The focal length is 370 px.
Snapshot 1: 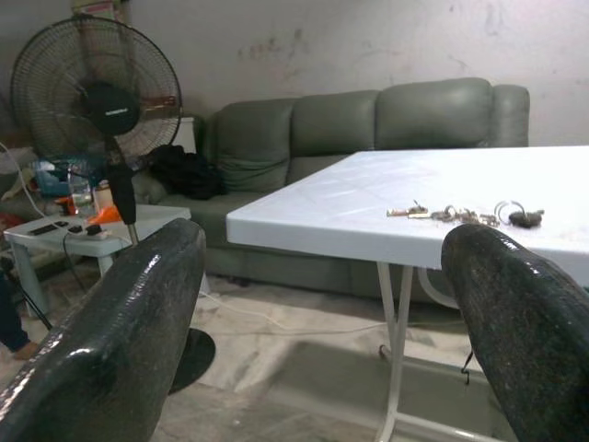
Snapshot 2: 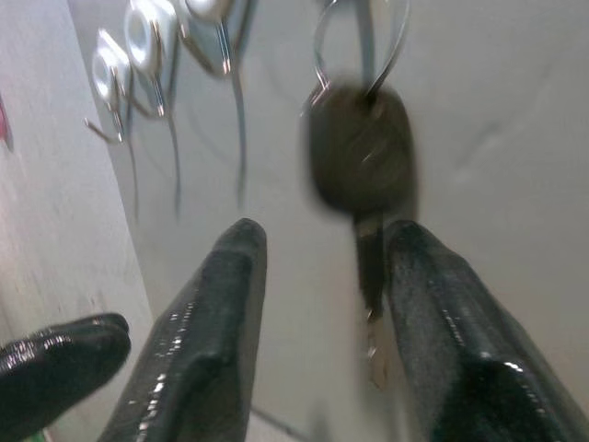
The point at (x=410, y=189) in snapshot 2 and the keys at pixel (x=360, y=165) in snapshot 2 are 0.015 m apart.
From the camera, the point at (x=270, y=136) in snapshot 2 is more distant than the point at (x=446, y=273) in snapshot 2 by 0.064 m.
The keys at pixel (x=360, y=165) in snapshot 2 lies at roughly 0.100 m from the camera.
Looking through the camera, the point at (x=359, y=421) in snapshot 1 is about 1.014 m away.
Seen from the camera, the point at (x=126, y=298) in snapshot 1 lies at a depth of 0.062 m.
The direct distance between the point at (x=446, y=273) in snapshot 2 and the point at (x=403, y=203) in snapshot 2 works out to 0.031 m.
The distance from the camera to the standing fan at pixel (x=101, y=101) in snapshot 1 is 0.929 m.
